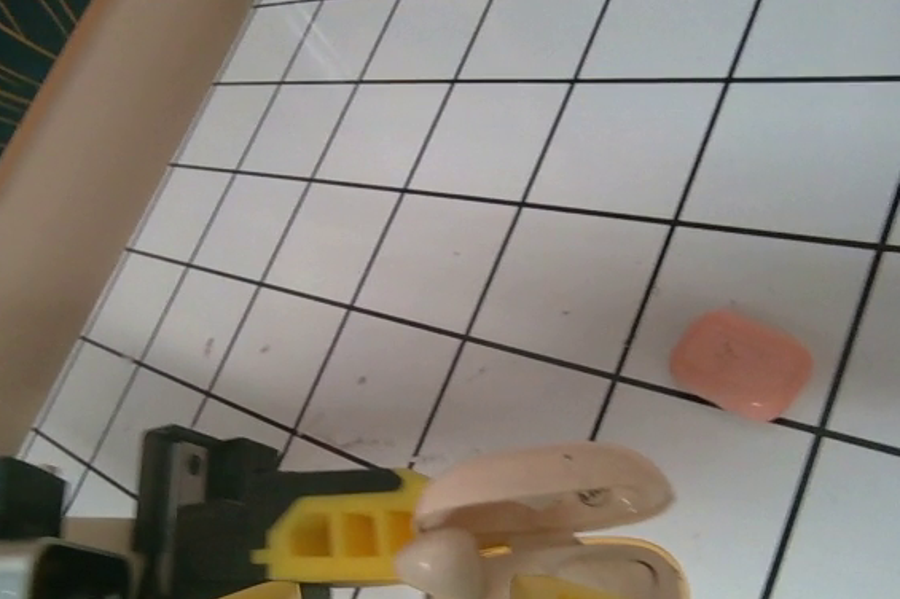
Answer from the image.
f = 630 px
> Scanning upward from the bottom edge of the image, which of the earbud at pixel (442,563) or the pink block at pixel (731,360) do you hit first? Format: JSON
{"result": "the earbud"}
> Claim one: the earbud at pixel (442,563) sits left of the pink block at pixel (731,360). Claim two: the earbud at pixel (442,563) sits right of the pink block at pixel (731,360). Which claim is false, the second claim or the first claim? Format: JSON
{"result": "the second claim"}
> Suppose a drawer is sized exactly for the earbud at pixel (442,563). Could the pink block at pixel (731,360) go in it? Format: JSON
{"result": "no"}
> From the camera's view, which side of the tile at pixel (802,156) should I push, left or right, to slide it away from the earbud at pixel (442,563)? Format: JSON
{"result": "left"}
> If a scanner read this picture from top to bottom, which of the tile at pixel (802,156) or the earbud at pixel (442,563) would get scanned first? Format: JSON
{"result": "the tile"}
